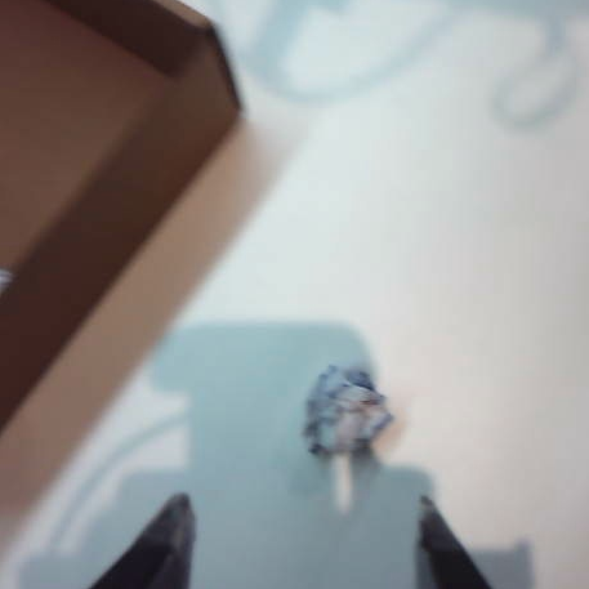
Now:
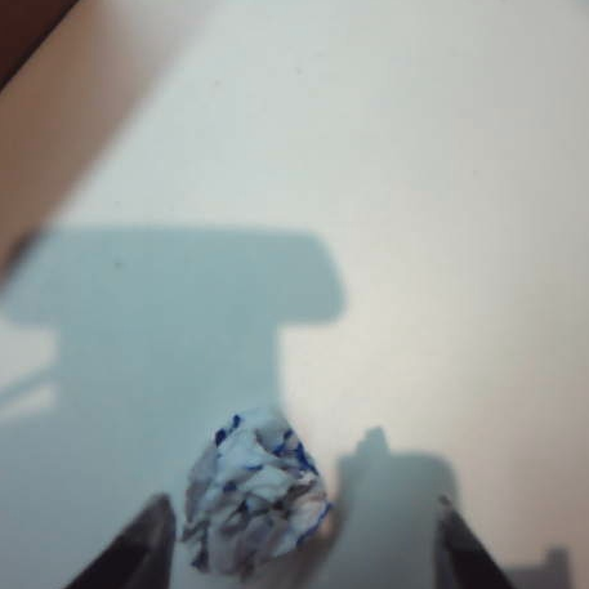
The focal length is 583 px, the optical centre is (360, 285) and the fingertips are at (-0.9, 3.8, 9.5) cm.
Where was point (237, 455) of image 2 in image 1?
[335, 380]
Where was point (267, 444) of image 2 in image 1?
[350, 379]
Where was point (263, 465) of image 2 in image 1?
[350, 385]
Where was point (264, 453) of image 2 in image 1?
[350, 381]
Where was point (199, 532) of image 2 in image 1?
[314, 428]
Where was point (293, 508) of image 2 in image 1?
[367, 414]
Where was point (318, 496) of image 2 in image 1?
[382, 409]
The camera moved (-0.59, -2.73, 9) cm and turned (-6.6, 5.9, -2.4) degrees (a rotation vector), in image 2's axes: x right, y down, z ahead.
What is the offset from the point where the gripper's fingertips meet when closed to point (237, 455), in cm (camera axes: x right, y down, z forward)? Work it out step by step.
Same point in image 1: (335, 380)
Lens distortion: small
Corrected for the turn = (335, 380) rotated by (6.6, -5.9, 2.4) degrees = (272, 310)
Disparity in y = 310 - 455 = -145 px
Pixels from centre = 310 - 285 = 25 px
Depth = (focal length · move down - pixels from centre · move ahead) / disparity = (583 · (-2.73) - 25 · 9) / (-145) = (-1591.59 - 225) / (-145) = -1816.59 / (-145) = 12.5 cm
Right of the camera = (x - centre x) · depth / focal length = (237 - 360) · 12.5 / 583 = -2.6 cm
Down from the camera = (y - centre y) · depth / focal length = (455 - 285) · 12.5 / 583 = 3.6 cm
Offset = (right, down, depth) - fingertips = (-2.6, 3.6, 12.5) - (-0.9, 3.8, 9.5) = (-1.7, -0.2, 3.0) cm
Between the fingers? no
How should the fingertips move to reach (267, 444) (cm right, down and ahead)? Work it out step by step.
Same point in image 1: (350, 379)
Lens distortion: small
Corrected for the turn = (350, 379) rotated by (6.6, -5.9, 2.4) degrees = (288, 310)
Disparity in y = 310 - 444 = -134 px
Pixels from centre = 310 - 285 = 25 px
Depth = (focal length · move down - pixels from centre · move ahead) / disparity = (583 · (-2.73) - 25 · 9) / (-134) = (-1591.59 - 225) / (-134) = -1816.59 / (-134) = 13.6 cm
Right of the camera = (x - centre x) · depth / focal length = (267 - 360) · 13.6 / 583 = -2.2 cm
Down from the camera = (y - centre y) · depth / focal length = (444 - 285) · 13.6 / 583 = 3.7 cm
Offset = (right, down, depth) - fingertips = (-2.2, 3.7, 13.6) - (-0.9, 3.8, 9.5) = (-1.3, -0.1, 4.1) cm
Between the fingers? no
